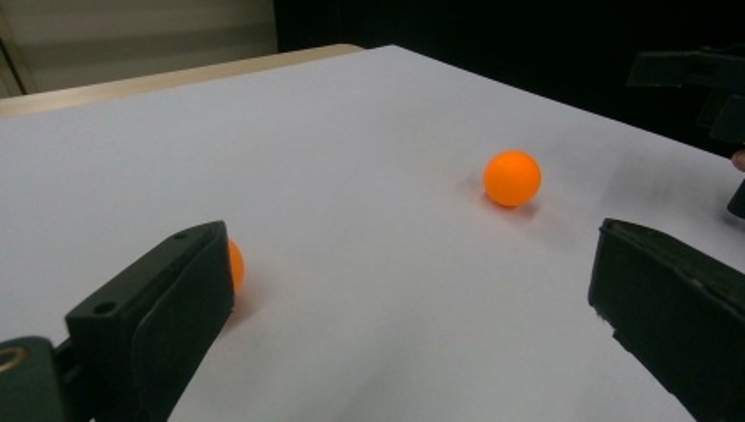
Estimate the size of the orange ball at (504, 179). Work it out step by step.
Actual size ≈ 3.8 cm
Edges: (484, 179), (540, 179)
Size in the image = 540 - 484 = 56 px
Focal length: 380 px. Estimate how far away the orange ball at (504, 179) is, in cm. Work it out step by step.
Depth = focal length × actual size / size in the image = 380 × 3.8 / 56 = 25.8 cm
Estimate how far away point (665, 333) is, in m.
0.07
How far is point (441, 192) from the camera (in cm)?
29.3
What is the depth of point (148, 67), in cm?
136.6
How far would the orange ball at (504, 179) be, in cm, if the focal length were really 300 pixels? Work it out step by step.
Depth = focal length × actual size / size in the image = 300 × 3.8 / 56 = 20.4 cm
